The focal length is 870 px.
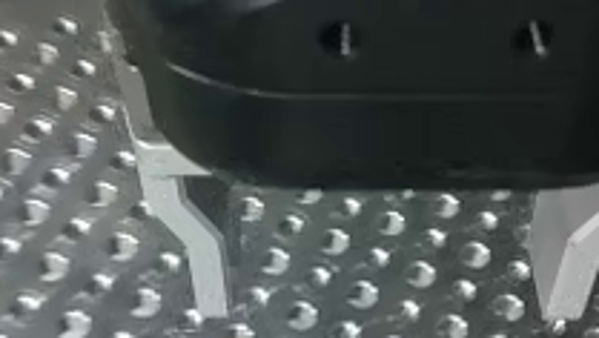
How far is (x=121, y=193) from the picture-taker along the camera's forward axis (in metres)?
0.266

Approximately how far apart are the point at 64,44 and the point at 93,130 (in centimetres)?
3.8

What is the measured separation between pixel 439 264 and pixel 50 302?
0.115m

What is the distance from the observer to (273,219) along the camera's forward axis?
267mm

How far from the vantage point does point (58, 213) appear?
0.849 ft

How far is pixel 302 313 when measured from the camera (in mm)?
249

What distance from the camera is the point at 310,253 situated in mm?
261

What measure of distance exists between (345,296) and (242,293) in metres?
0.030

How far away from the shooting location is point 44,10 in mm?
309

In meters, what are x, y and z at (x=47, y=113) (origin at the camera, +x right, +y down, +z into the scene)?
(-0.080, -0.017, 0.281)

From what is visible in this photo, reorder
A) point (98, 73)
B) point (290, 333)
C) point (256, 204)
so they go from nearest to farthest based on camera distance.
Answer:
point (290, 333), point (256, 204), point (98, 73)

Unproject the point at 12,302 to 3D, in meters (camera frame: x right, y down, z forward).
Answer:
(-0.079, 0.037, 0.239)

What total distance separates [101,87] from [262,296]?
0.092m

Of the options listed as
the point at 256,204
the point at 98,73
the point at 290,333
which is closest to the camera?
the point at 290,333

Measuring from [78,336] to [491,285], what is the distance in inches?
4.81

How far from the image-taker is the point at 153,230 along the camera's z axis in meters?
0.259

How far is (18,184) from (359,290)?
10.6 centimetres

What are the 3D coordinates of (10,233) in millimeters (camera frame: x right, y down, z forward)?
(-83, 19, 253)

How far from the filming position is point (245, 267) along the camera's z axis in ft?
0.839

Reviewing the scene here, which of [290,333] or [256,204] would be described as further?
[256,204]

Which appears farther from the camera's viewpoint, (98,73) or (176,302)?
(98,73)

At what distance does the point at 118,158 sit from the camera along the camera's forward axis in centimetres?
27.6
